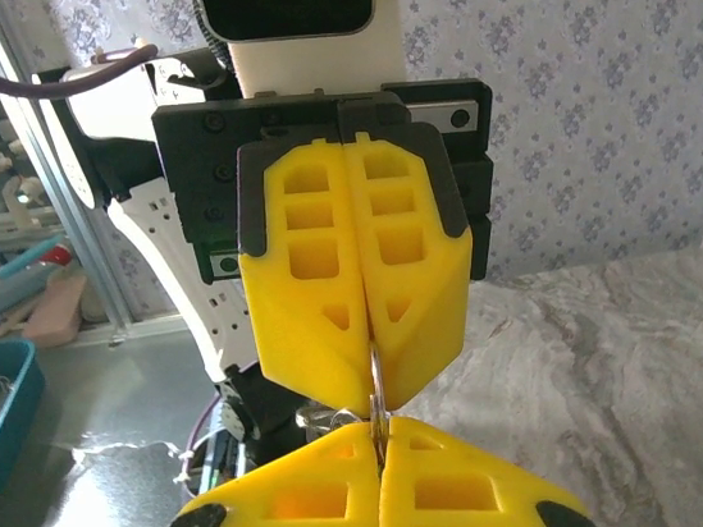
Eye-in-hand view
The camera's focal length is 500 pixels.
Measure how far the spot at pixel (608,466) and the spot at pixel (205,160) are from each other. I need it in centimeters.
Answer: 52.2
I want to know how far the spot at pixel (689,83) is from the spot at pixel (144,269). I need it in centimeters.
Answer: 86.8
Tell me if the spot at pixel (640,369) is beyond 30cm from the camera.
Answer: Yes
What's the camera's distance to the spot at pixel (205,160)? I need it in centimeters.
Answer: 14.6
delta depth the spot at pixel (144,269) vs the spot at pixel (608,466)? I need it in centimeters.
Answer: 29.1
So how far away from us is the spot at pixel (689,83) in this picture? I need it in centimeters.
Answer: 70.7
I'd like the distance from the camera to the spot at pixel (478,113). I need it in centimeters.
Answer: 15.6
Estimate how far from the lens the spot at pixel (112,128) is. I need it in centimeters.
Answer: 38.6
